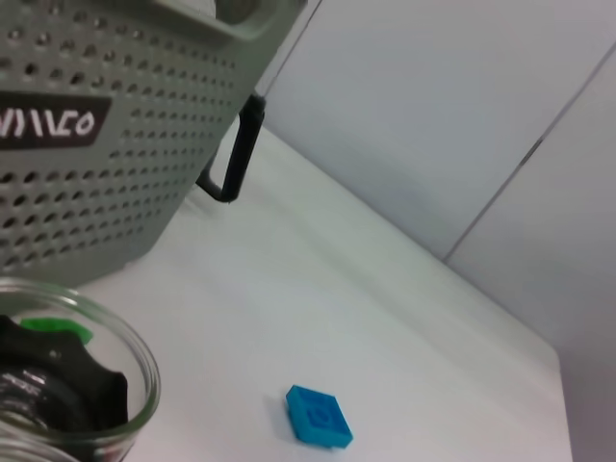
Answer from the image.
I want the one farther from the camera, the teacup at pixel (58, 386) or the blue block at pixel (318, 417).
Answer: blue block
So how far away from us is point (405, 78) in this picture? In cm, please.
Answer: 86.8
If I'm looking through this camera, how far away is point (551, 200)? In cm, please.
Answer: 81.5
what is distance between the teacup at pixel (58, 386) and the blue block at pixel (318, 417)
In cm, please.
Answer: 14.7
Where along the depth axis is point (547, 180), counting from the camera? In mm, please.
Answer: 814
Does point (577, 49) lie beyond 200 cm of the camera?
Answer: No
